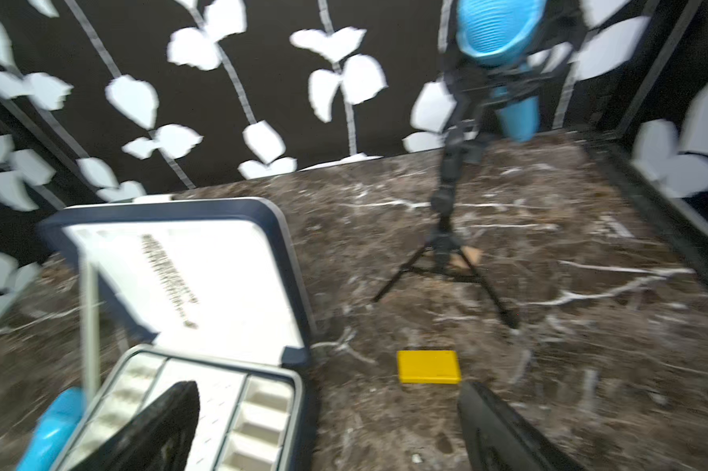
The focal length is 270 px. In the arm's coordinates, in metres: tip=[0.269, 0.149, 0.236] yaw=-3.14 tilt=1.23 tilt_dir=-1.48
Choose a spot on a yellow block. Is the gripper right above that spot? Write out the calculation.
Yellow block: pixel (422, 365)
Spot straight below the gripper: (384, 466)
Error right in the picture ≈ 0.054 m
Error up in the picture ≈ 0.080 m
Picture right, in the arm's axes = (cos(yaw), sin(yaw)) = (cos(-3.14), sin(-3.14)) = (-1.000, -0.002)
Picture up, in the arm's axes = (-sin(yaw), cos(yaw)) = (0.002, -1.000)
Move = error right × picture right + error up × picture up = 0.054 × (-1.000, -0.002) + 0.080 × (0.002, -1.000) = (-0.054, -0.080) m
Goal = tip + move = (0.269, 0.149) + (-0.054, -0.080) = (0.215, 0.069) m
Length of the move = √((-0.054)² + (-0.080)²) = 0.097 m
Lined up (within 0.02 m)? 0.097 ≥ 0.02, so no
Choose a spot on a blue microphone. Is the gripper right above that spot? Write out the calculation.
Blue microphone: pixel (499, 19)
Spot straight below the gripper: (384, 466)
Error right in the picture ≈ 0.129 m
Error up in the picture ≈ 0.197 m
Picture right, in the arm's axes = (cos(yaw), sin(yaw)) = (cos(-3.14), sin(-3.14)) = (-1.000, -0.002)
Picture up, in the arm's axes = (-sin(yaw), cos(yaw)) = (0.002, -1.000)
Move = error right × picture right + error up × picture up = 0.129 × (-1.000, -0.002) + 0.197 × (0.002, -1.000) = (-0.129, -0.197) m
Goal = tip + move = (0.269, 0.149) + (-0.129, -0.197) = (0.140, -0.048) m
Length of the move = √((-0.129)² + (-0.197)²) = 0.235 m
Lined up (within 0.02 m)? 0.235 ≥ 0.02, so no
